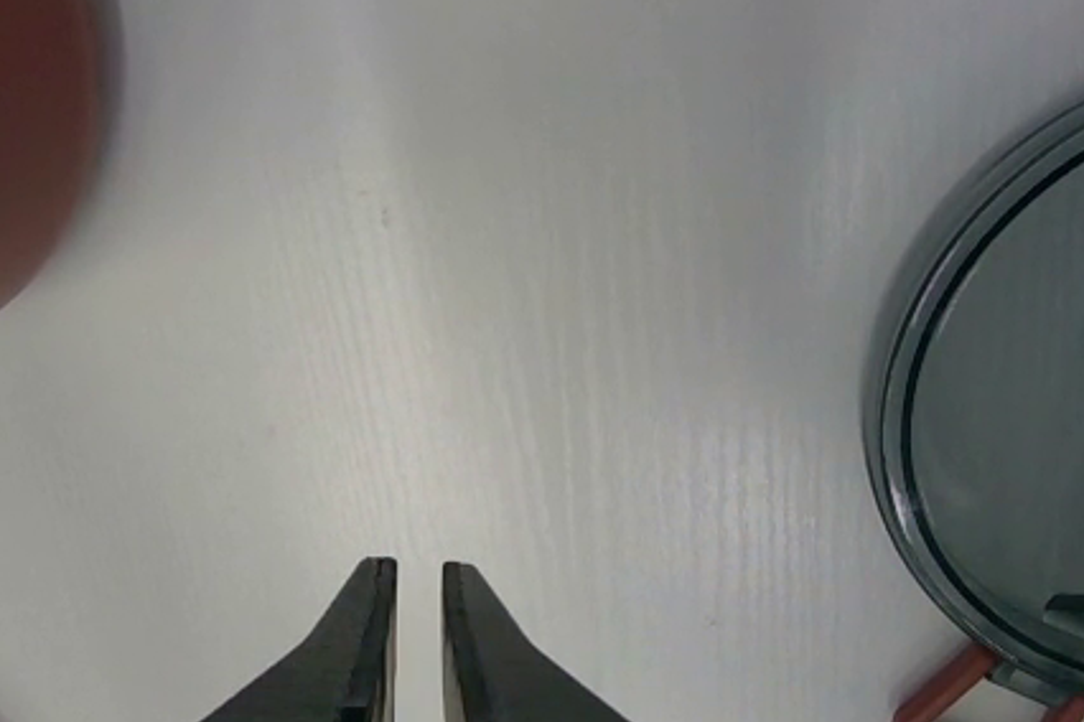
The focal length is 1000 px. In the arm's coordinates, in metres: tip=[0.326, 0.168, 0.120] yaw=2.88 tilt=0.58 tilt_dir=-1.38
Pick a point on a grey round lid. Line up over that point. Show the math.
Grey round lid: at (1054, 390)
Where the gripper would land: (543, 384)
Offset right in the image ≈ 0.110 m
Offset up in the image ≈ 0.009 m
Image right, in the arm's axes = (cos(yaw), sin(yaw)) = (cos(2.88), sin(2.88)) = (-0.966, 0.259)
Image up, in the arm's axes = (-sin(yaw), cos(yaw)) = (-0.259, -0.966)
Move = offset right × image right + offset up × image up = 0.110 × (-0.966, 0.259) + 0.009 × (-0.259, -0.966) = (-0.109, 0.020) m
Target = tip + move = (0.326, 0.168) + (-0.109, 0.020) = (0.217, 0.188) m
Distance to move = √((-0.109)² + 0.020²) = 0.111 m
Lined up before moving (within 0.02 m)? 0.111 ≥ 0.02, so no
